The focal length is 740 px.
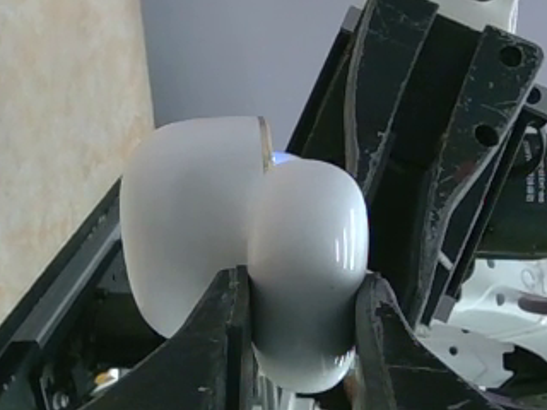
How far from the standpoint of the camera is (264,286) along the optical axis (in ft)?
0.43

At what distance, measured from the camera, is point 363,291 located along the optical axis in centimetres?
13.3

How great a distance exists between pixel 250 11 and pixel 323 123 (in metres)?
0.57

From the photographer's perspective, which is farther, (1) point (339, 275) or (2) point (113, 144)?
(2) point (113, 144)

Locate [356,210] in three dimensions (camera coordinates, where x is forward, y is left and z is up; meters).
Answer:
(0.134, -0.015, -0.001)

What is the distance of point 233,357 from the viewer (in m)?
0.11

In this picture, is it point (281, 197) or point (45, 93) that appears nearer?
point (281, 197)

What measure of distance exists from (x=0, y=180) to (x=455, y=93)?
338mm

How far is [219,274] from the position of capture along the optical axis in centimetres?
14.4

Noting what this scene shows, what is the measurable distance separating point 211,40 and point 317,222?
704 mm

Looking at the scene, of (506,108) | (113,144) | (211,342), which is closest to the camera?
(211,342)

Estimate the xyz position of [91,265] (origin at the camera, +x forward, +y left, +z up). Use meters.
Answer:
(0.617, 0.150, -0.050)

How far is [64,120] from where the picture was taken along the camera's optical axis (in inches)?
22.64

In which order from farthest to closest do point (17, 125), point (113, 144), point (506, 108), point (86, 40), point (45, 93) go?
point (113, 144), point (86, 40), point (45, 93), point (17, 125), point (506, 108)

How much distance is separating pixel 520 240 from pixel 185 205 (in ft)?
0.71

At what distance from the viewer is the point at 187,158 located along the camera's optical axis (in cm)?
14.6

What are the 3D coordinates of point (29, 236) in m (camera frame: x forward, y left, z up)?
(0.523, 0.170, -0.022)

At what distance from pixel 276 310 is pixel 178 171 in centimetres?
3.4

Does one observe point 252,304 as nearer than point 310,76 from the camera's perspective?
Yes

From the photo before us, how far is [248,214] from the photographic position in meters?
0.14

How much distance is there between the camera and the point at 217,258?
14.8 centimetres

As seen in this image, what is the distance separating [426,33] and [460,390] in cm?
16.9

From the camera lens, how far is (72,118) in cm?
59.5
